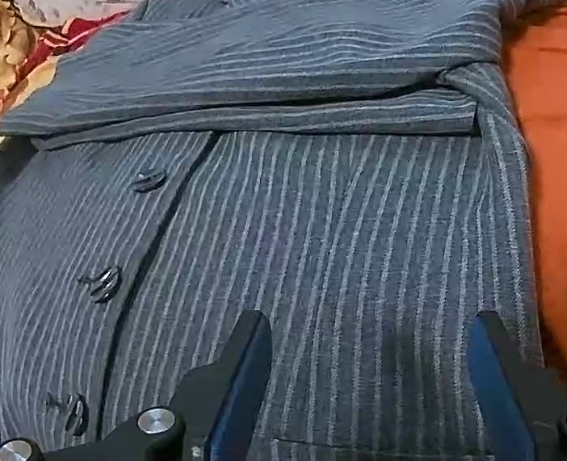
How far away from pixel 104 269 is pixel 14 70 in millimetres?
582

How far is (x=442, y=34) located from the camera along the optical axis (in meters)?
0.23

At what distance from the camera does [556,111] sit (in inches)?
8.28

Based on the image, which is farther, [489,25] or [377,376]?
[489,25]

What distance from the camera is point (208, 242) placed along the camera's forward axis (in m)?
0.23

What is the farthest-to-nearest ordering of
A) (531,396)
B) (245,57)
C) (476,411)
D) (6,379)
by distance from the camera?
(245,57), (6,379), (476,411), (531,396)

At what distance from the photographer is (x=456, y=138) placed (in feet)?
0.70

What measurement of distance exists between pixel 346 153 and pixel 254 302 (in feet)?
0.28

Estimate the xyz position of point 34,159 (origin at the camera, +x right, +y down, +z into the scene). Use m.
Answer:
(-0.209, -0.055, 0.376)

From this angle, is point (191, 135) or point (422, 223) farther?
point (191, 135)

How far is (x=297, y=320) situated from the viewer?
7.61 inches

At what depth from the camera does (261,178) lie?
9.68 inches

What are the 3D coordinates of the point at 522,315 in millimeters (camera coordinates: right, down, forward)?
(78, 29, 150)

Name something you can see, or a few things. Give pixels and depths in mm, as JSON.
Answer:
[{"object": "grey pinstriped jacket", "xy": [316, 191], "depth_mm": 229}]

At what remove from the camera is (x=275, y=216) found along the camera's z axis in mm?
229

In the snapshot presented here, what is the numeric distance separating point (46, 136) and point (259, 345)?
326mm

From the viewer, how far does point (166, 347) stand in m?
0.21

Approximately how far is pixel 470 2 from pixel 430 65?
64 mm
